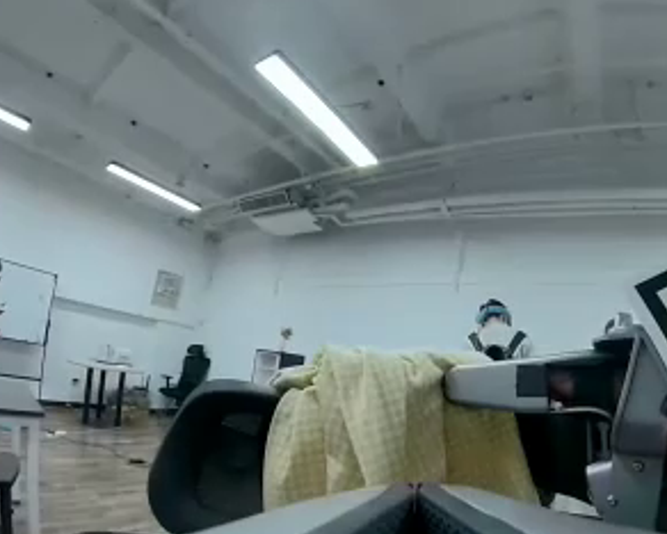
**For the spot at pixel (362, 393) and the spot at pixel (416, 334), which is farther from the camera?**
The spot at pixel (416, 334) is the farther one.

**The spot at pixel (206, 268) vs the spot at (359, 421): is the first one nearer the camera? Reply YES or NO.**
NO

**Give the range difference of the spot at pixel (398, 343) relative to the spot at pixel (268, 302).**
That's about -1.51 m.

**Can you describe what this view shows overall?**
The view looks across a white-walled room with a wooden-looking floor and exposed pipes along the ceiling. A pale yellow checked cloth is draped in the foreground near a black chair back, with grey robot parts at the right. A person wearing something on their head is in the background, and desks and another office chair are off to the left.

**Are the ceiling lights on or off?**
Switched on

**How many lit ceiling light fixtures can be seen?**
Three

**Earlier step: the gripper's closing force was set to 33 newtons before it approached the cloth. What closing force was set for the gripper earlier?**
33 newtons

